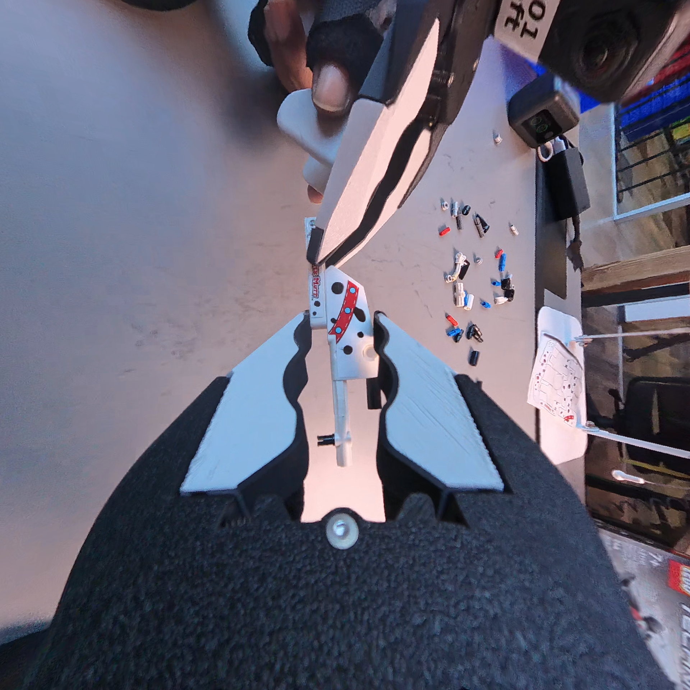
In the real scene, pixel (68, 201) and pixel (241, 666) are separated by nineteen centimetres, point to point.
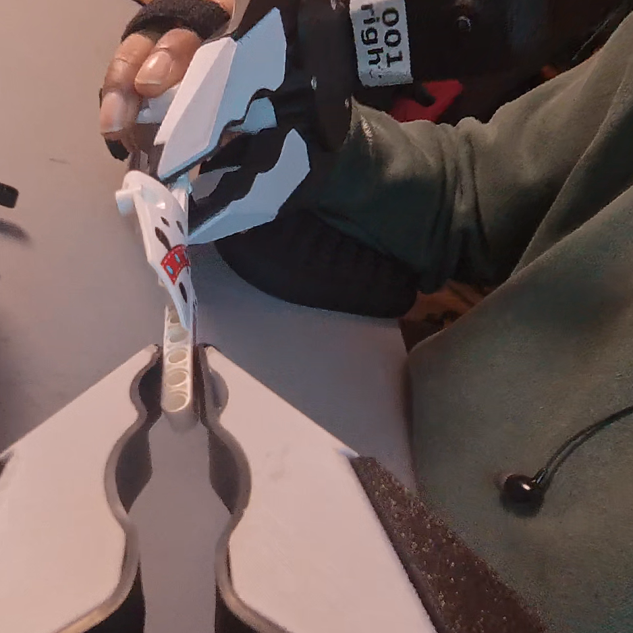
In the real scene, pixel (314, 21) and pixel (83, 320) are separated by sixteen centimetres, point to point.
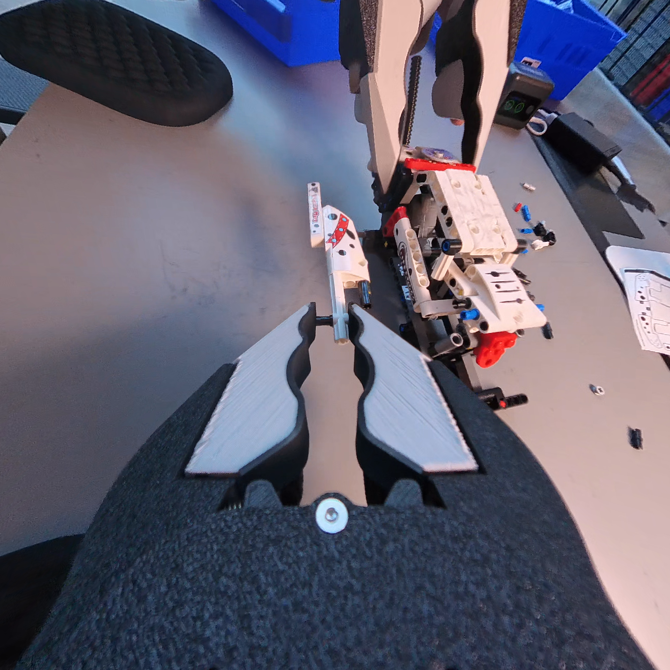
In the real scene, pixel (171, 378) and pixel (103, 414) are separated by four centimetres, point to point.
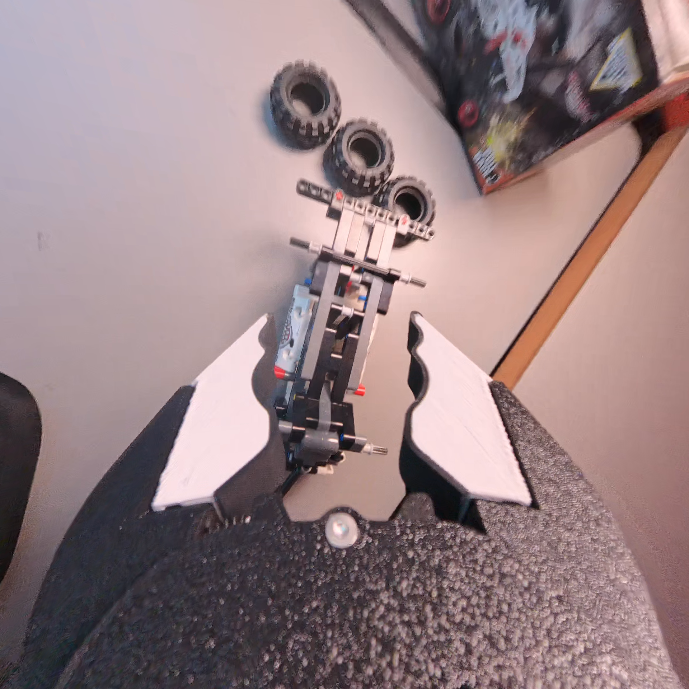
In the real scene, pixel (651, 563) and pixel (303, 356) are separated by forty-eight centimetres, point to point.
